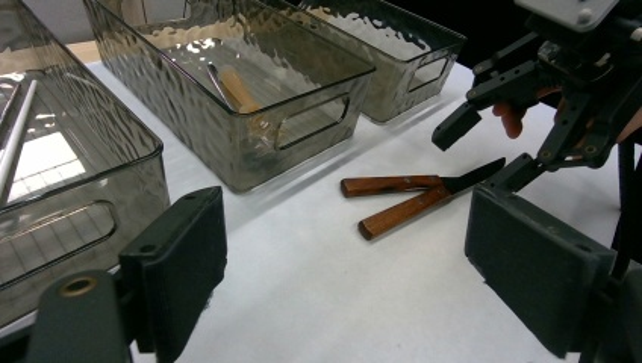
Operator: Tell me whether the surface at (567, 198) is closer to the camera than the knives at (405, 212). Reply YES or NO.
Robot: NO
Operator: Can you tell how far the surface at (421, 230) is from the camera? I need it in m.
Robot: 0.268 m
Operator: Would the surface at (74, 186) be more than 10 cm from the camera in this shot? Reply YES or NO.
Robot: YES
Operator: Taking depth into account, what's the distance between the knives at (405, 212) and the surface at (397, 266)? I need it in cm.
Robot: 4.8 cm
